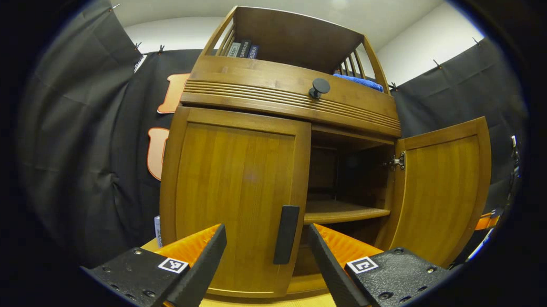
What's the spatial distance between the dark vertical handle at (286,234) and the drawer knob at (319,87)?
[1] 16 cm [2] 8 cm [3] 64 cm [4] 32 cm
[4] 32 cm
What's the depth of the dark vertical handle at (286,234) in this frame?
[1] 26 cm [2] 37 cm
[1] 26 cm
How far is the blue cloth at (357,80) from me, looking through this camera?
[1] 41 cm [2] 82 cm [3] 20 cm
[1] 41 cm
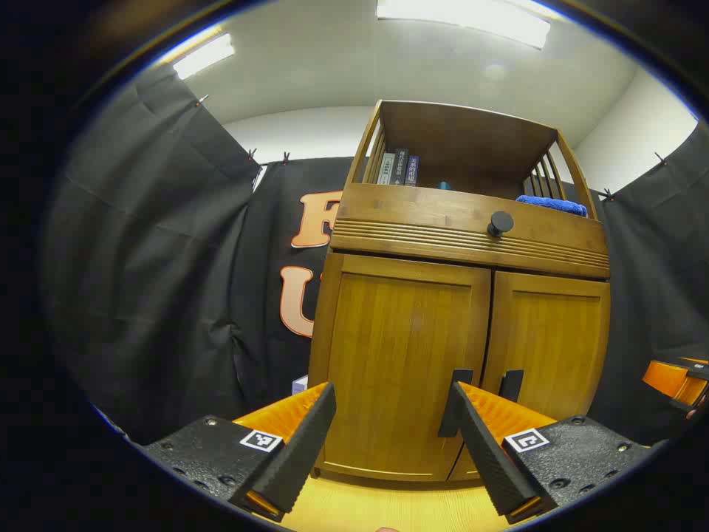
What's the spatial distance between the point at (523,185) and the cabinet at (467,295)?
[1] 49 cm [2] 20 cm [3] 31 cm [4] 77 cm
[4] 77 cm
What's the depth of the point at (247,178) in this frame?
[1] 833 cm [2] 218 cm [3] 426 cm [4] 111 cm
[4] 111 cm
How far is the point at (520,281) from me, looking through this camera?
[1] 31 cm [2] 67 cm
[1] 31 cm
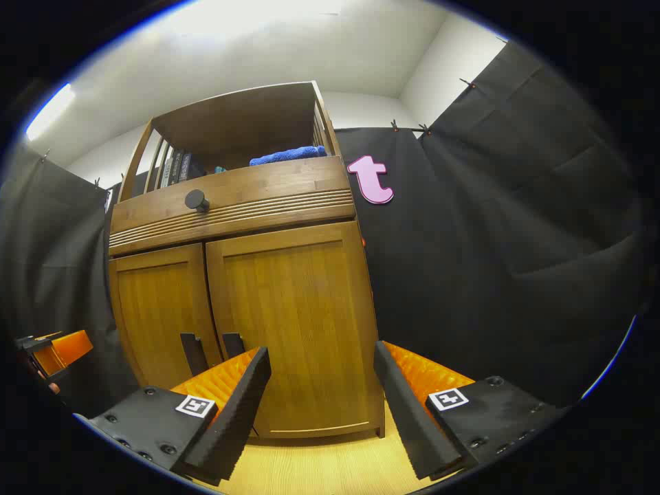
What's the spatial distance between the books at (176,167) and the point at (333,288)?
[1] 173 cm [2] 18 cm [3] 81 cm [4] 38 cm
[3] 81 cm
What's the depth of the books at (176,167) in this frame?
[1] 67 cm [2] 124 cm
[1] 67 cm
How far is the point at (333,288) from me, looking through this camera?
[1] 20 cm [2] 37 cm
[2] 37 cm
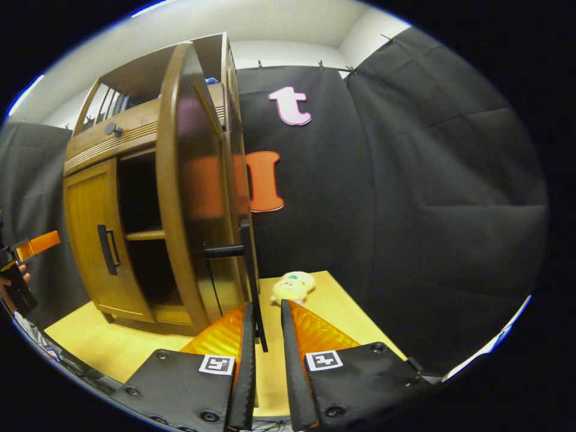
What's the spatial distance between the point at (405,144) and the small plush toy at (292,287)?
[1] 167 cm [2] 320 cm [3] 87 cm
[3] 87 cm
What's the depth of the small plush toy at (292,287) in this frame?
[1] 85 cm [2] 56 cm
[2] 56 cm
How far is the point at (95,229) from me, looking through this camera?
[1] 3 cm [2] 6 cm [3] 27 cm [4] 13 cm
[3] 27 cm
